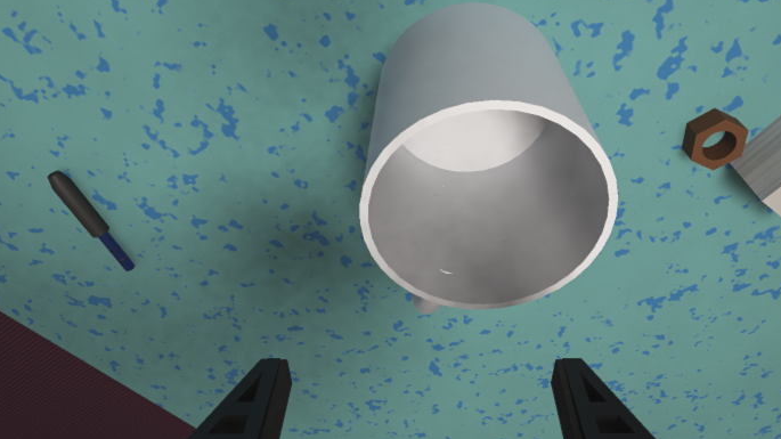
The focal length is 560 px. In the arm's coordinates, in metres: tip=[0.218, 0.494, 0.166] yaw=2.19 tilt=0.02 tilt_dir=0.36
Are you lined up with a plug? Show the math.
Plug: at (87, 216)
Going straight down, the gripper lands at: (423, 100)
Offset right in the picture ≈ -0.191 m
Offset up in the picture ≈ -0.069 m
Picture right, in the arm's axes = (cos(yaw), sin(yaw)) = (cos(2.19), sin(2.19)) = (-0.580, 0.814)
Picture up, in the arm's axes = (-sin(yaw), cos(yaw)) = (-0.814, -0.580)
Move = offset right × picture right + offset up × picture up = -0.191 × (-0.580, 0.814) + (-0.069) × (-0.814, -0.580) = (0.167, -0.115) m
Target = tip + move = (0.218, 0.494) + (0.167, -0.115) = (0.385, 0.379) m
Distance to move = √(0.167² + (-0.115)²) = 0.203 m
Lined up (within 0.02 m)? 0.203 ≥ 0.02, so no
